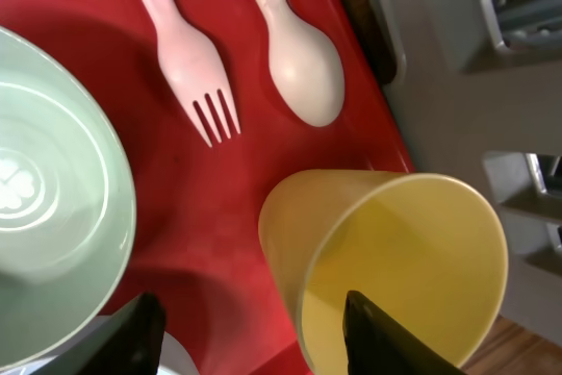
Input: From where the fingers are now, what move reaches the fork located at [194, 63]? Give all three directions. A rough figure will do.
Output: left 0.03 m / up 0.06 m / forward 0.08 m
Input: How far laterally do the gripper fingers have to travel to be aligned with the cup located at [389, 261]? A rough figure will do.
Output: right 0.06 m
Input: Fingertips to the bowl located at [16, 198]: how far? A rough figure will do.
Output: 0.12 m
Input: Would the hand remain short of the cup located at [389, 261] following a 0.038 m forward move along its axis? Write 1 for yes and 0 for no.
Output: 1
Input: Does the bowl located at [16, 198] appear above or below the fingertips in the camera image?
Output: above
